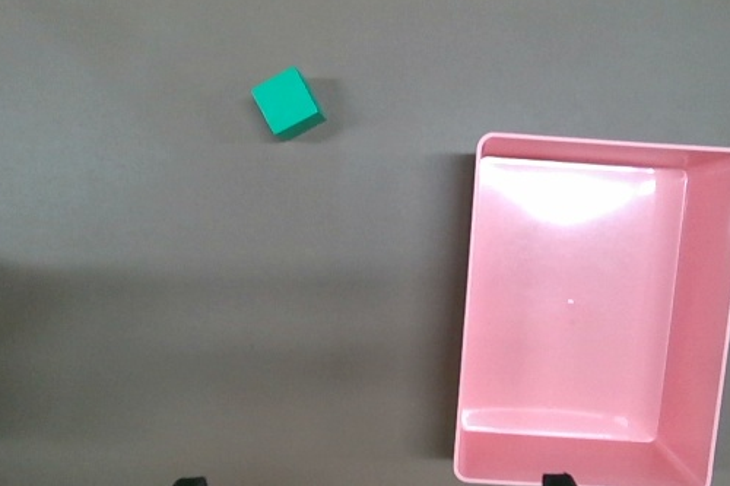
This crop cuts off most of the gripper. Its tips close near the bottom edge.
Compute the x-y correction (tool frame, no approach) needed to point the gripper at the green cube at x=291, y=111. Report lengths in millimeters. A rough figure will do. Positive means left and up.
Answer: +102, +174
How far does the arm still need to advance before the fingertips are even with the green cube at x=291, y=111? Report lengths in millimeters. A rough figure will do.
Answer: 398
